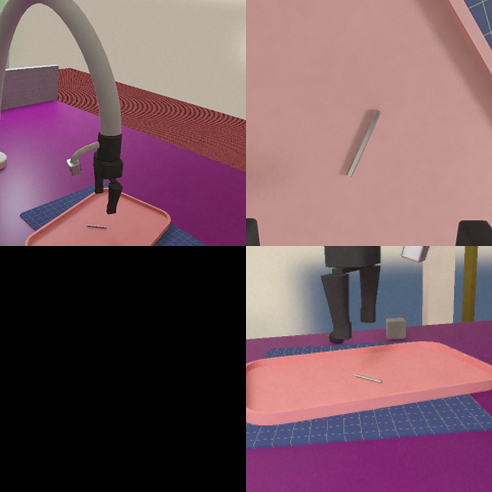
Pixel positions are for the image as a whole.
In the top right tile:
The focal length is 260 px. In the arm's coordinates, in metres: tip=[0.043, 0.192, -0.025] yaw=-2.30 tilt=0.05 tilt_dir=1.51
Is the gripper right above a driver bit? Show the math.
Driver bit: at (363, 143)
Spot straight below the gripper: (363, 162)
Error right in the picture ≈ 0.000 m
Error up in the picture ≈ 0.013 m
Picture right, in the arm's axes = (cos(yaw), sin(yaw)) = (cos(-2.30), sin(-2.30)) = (-0.666, -0.746)
Picture up, in the arm's axes = (-sin(yaw), cos(yaw)) = (0.746, -0.666)
Move = error right × picture right + error up × picture up = 0.000 × (-0.666, -0.746) + 0.013 × (0.746, -0.666) = (0.010, -0.009) m
New position = tip + move = (0.043, 0.192) + (0.010, -0.009) = (0.053, 0.183) m
Length of the move = √(0.010² + (-0.009)²) = 0.013 m
Lined up (within 0.02 m)? 0.013 < 0.02, so yes
